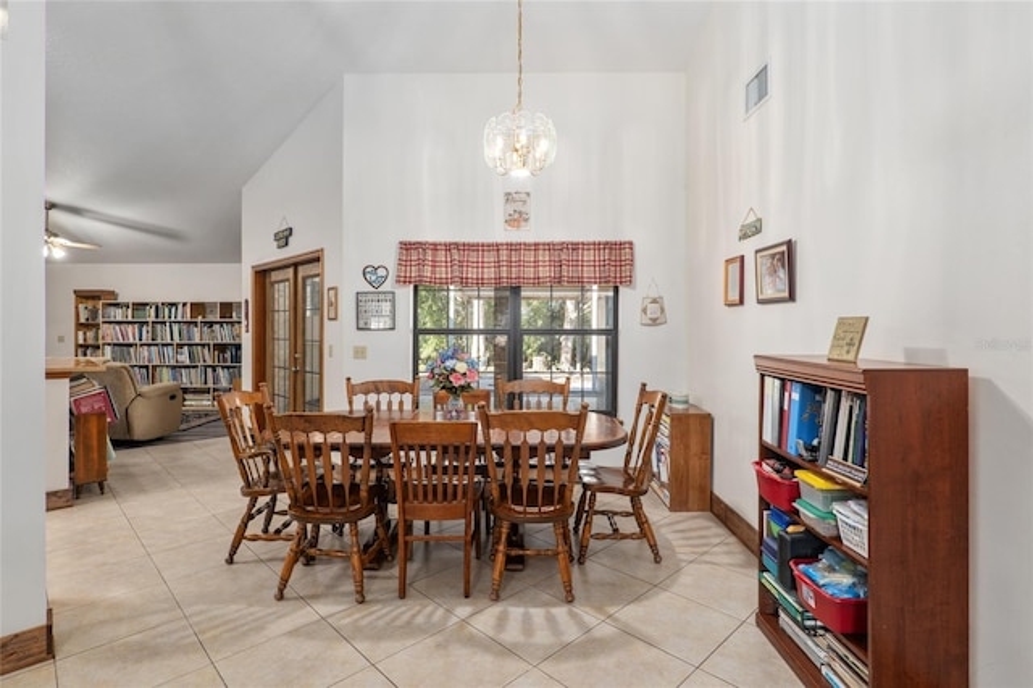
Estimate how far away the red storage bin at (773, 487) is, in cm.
189.6
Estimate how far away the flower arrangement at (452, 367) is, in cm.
286.7
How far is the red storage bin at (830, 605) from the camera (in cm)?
159.1
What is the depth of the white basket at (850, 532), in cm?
155.1
